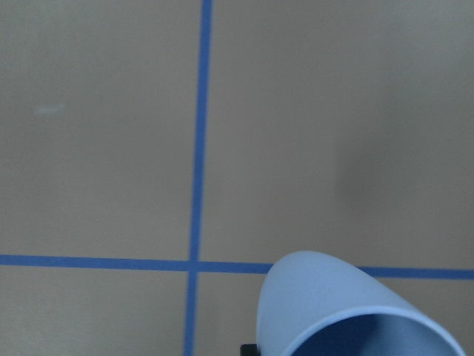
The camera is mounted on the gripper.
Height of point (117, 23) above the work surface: 0.000 m.
